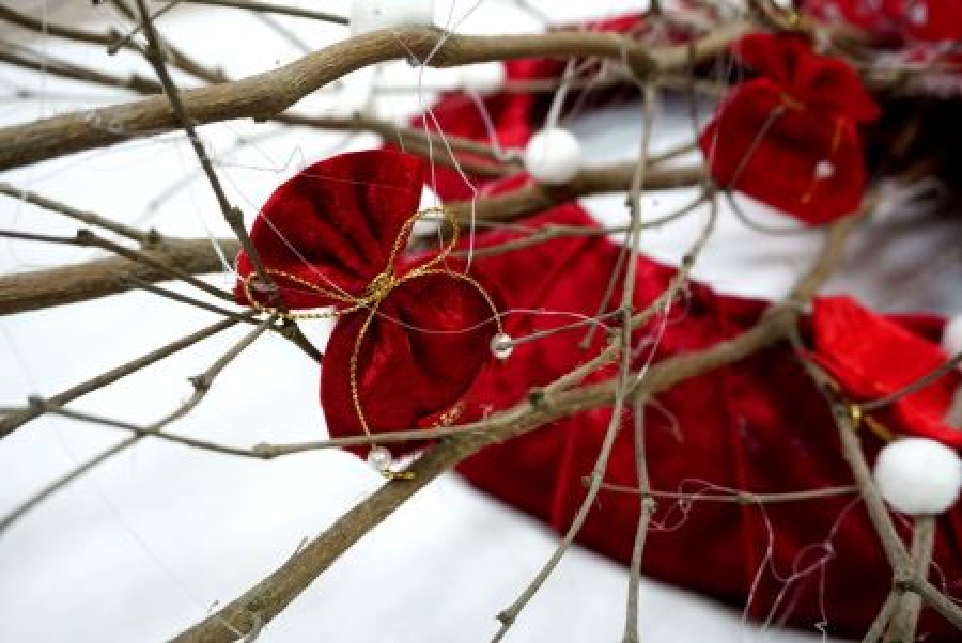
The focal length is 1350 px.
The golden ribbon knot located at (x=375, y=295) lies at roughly 36.5 centimetres from the camera.
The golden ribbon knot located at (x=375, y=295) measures 5.6 centimetres across.
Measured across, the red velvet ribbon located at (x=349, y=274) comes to 5.7 centimetres.
